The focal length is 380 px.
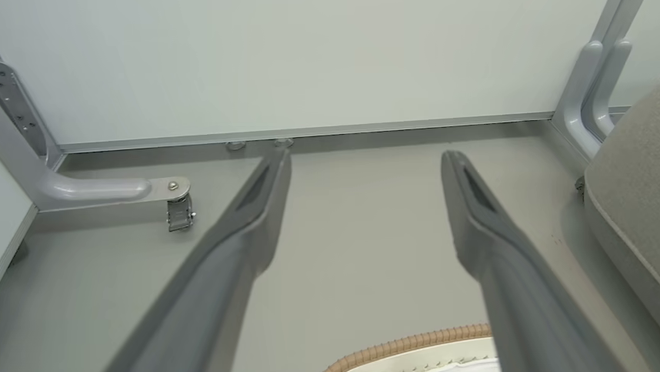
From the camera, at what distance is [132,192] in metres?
0.578

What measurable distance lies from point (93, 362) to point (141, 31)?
438mm

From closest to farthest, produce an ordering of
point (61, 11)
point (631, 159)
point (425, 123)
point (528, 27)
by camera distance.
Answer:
point (631, 159), point (61, 11), point (528, 27), point (425, 123)

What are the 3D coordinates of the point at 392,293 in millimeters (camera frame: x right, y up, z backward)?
(93, -152, -556)

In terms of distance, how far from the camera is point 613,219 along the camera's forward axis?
48.6 centimetres

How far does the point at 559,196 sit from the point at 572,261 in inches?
5.61

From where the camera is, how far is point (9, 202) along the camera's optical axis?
1.663 feet

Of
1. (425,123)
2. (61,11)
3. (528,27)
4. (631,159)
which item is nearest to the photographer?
(631,159)

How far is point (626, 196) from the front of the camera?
0.459 m

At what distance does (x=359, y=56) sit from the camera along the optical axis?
1.941 ft

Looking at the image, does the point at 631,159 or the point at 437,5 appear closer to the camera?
the point at 631,159

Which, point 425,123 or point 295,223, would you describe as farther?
point 425,123

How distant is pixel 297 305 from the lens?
547 millimetres

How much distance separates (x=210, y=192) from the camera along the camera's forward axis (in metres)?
0.686

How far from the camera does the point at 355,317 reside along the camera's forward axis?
53.3 centimetres

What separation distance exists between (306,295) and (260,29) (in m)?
0.391

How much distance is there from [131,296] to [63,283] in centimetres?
10.7

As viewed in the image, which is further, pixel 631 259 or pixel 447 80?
pixel 447 80

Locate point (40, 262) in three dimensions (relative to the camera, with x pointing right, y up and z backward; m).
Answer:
(-0.433, -0.114, -0.594)

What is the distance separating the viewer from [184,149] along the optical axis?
0.758 meters

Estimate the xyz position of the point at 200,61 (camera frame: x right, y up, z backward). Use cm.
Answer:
(-19.6, 19.1, -56.7)

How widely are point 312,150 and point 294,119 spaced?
0.110 m

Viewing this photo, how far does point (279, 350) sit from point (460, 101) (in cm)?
51.0
